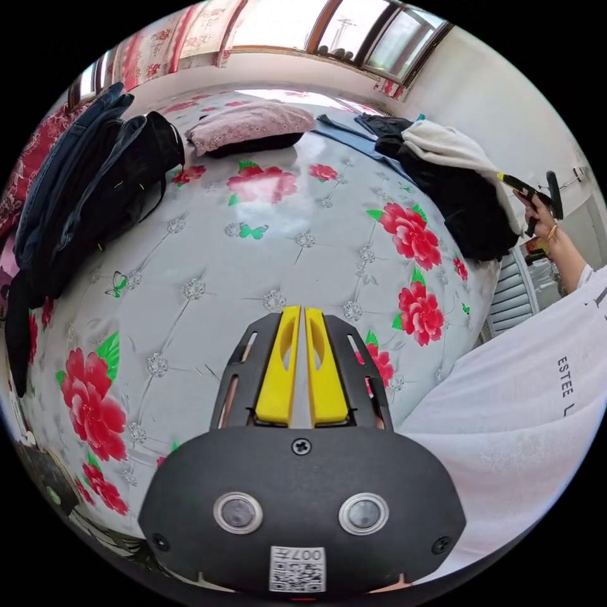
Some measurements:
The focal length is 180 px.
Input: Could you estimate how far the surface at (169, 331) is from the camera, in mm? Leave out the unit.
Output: 200
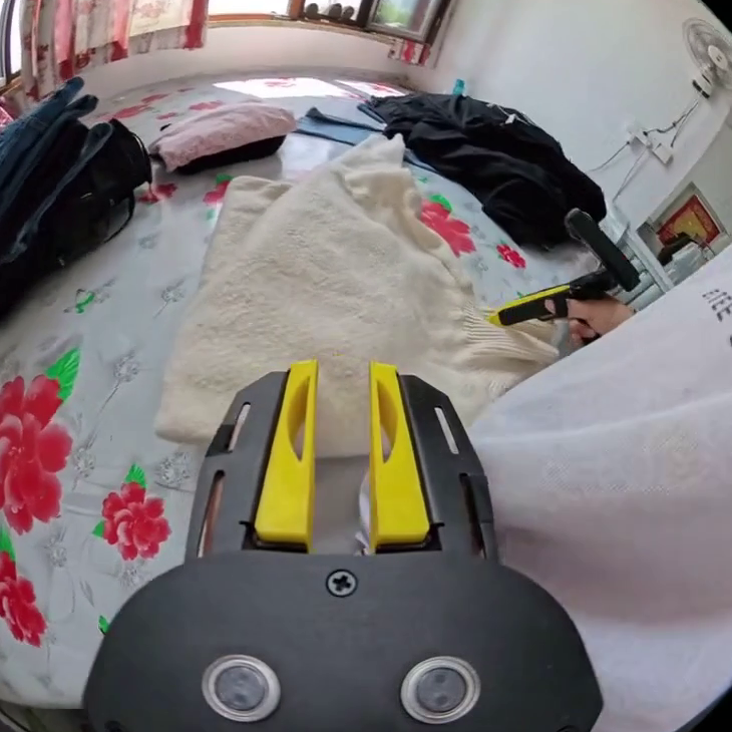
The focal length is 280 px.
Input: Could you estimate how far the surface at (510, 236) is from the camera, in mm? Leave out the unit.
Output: 598
